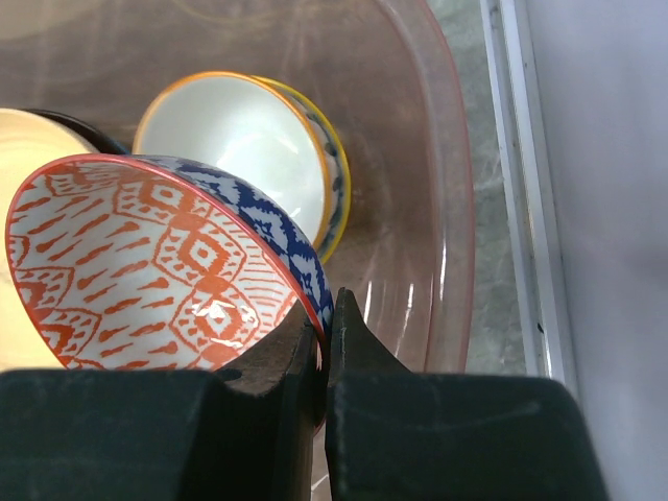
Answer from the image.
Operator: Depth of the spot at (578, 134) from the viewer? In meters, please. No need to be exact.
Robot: 0.26 meters
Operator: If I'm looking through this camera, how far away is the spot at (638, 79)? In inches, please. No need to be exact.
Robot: 8 inches
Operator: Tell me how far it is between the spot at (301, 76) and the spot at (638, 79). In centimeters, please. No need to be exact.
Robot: 21 centimeters
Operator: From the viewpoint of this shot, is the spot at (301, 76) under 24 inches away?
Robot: yes
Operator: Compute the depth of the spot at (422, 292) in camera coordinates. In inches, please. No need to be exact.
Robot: 12 inches
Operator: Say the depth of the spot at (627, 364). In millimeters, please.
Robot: 248 millimeters
